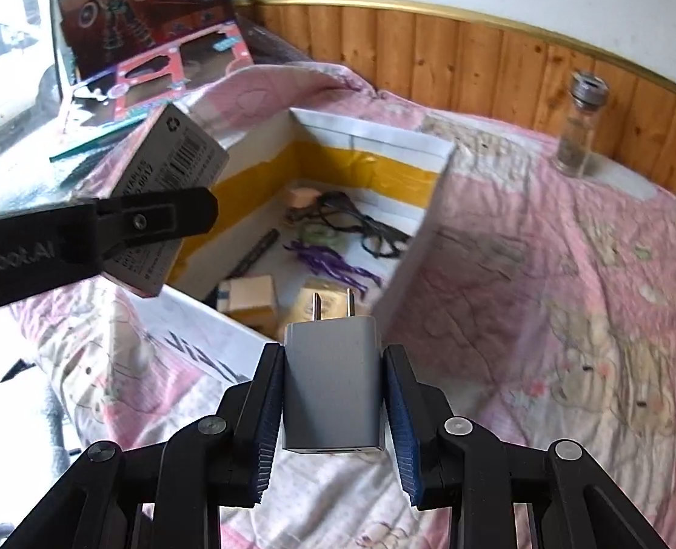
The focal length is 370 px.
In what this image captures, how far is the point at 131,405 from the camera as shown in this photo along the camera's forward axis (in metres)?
0.29

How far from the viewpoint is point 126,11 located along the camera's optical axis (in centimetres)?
64.7

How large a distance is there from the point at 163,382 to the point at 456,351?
0.920 ft

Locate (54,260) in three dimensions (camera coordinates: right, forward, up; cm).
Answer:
(-5.8, 6.1, 0.2)

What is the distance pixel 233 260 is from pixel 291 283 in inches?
3.12

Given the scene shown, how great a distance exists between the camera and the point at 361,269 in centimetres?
40.4

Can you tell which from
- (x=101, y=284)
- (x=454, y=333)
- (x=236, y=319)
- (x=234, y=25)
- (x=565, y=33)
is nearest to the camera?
(x=236, y=319)

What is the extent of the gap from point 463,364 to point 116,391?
0.32 metres

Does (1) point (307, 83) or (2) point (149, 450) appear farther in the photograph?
(1) point (307, 83)

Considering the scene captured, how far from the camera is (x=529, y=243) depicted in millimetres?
442

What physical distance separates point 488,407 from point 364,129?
332 mm

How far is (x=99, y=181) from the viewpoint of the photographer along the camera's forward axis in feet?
1.85

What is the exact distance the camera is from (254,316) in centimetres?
32.9

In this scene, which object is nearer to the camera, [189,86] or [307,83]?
[189,86]

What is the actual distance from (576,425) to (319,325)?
0.31 metres

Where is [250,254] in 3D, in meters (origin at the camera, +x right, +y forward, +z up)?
(-0.102, 0.424, 0.022)

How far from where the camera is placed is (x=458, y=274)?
16.20 inches

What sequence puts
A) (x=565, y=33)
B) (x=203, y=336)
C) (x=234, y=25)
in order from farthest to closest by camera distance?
(x=234, y=25) → (x=565, y=33) → (x=203, y=336)

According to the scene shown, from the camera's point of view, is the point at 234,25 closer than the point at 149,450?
No

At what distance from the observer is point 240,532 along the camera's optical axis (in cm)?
22.8

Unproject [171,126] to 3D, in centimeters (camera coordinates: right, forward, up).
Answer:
(-6.4, 12.6, 5.7)

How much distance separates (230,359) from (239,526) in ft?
0.44

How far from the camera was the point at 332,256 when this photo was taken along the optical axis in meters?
0.42
